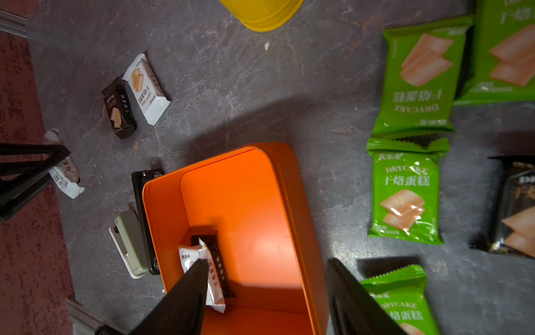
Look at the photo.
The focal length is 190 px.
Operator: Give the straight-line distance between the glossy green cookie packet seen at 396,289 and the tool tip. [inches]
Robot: Close to 5.5 inches.
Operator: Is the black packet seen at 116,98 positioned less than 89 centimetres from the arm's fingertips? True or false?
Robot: true
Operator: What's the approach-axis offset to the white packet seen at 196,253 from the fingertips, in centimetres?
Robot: It's 10.0 centimetres.
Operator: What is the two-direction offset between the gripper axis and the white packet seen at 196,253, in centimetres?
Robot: In the gripper frame, pointing the fingers straight at the white packet seen at 196,253 calls for a shift of 8.7 centimetres left and 11.0 centimetres down.
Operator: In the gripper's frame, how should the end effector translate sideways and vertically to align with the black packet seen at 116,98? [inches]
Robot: Move the gripper 9.7 inches left and 1.6 inches up.
